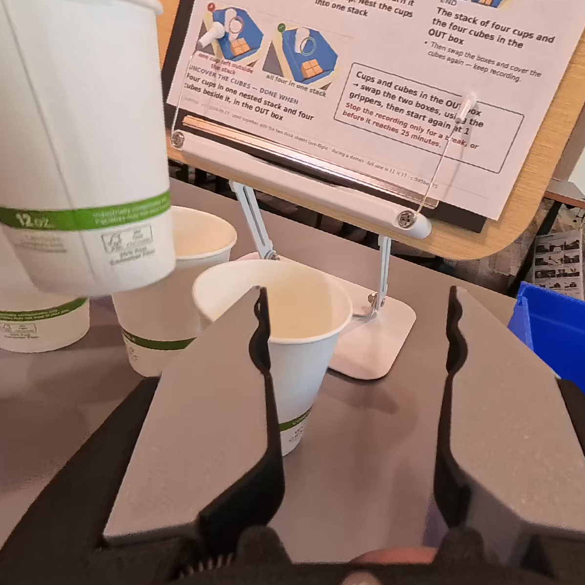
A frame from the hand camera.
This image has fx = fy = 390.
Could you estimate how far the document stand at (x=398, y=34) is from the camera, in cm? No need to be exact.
It's 28 centimetres away.
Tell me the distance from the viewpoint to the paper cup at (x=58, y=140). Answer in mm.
It's 160 millimetres away.
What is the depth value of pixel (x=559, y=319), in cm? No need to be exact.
That's 32 centimetres.
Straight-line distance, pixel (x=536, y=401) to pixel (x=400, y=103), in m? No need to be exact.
I get 0.26 metres.
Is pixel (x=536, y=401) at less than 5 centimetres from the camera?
No
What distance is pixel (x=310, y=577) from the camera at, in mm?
49 millimetres from the camera.
